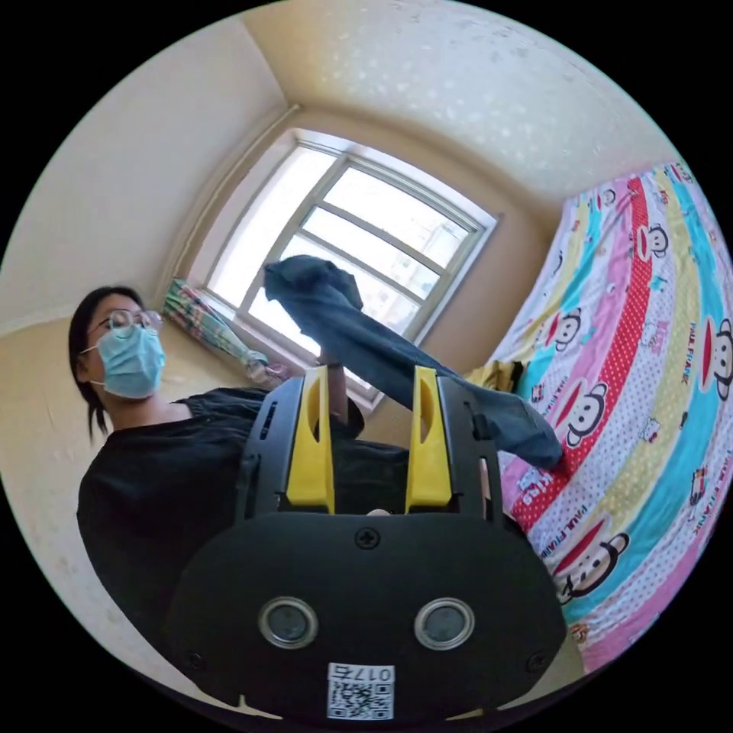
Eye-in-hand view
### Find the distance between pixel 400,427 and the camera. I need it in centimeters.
146 cm

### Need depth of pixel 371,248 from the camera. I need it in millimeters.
1302 mm

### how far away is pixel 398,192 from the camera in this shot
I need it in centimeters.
119 cm

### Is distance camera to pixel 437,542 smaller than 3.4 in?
yes

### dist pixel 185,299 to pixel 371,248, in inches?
57 in

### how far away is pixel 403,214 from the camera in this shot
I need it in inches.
49 in

